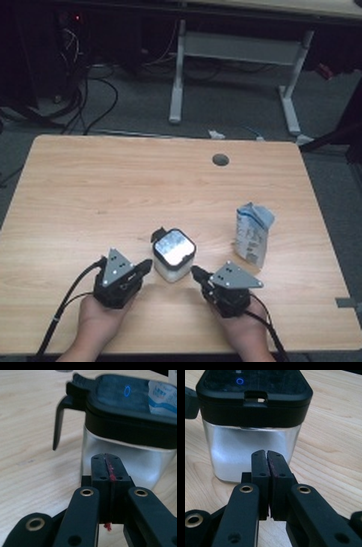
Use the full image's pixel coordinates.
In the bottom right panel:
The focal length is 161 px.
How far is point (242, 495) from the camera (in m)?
0.067
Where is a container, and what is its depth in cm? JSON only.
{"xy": [254, 425], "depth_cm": 10.1}
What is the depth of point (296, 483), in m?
0.077
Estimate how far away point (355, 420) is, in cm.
24.5
